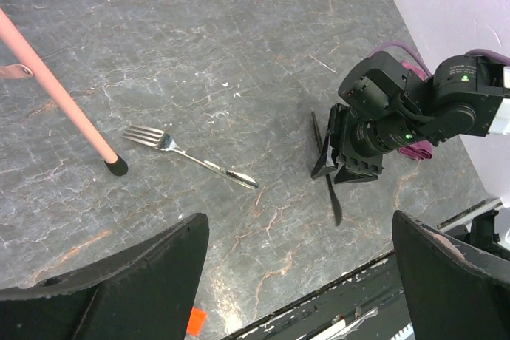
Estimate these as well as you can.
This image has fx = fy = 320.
What's the approach-axis offset to the fork from the fingertips?
A: 0.08 meters
B: 0.11 meters
C: 0.16 meters
D: 0.23 meters
D
How far are the pincers' tips from the pink stand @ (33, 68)?
A: 0.26 meters
B: 0.17 meters
C: 0.08 meters
D: 0.11 meters
A
Sideways move to line up with the fork, please.
A: left by 0.19 meters
B: right by 0.19 meters
A
